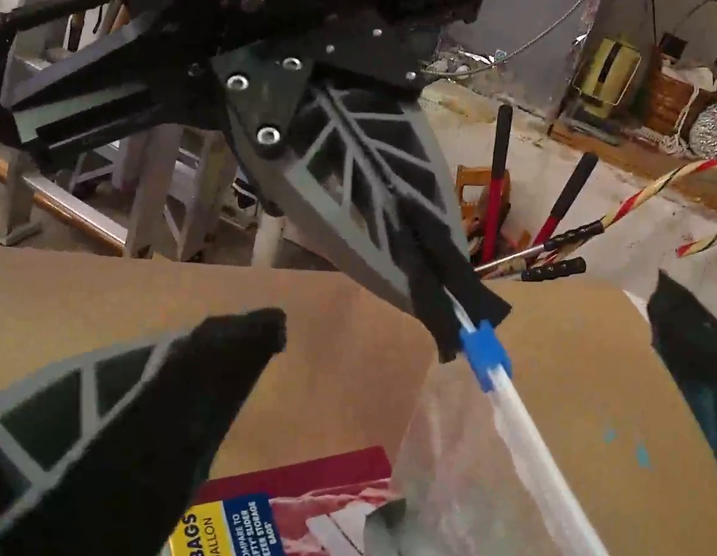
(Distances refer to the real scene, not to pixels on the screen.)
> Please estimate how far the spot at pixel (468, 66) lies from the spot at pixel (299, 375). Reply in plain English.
Going straight from the spot at pixel (468, 66) to the spot at pixel (299, 375) covers 1264 mm.
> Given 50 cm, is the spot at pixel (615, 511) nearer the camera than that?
yes
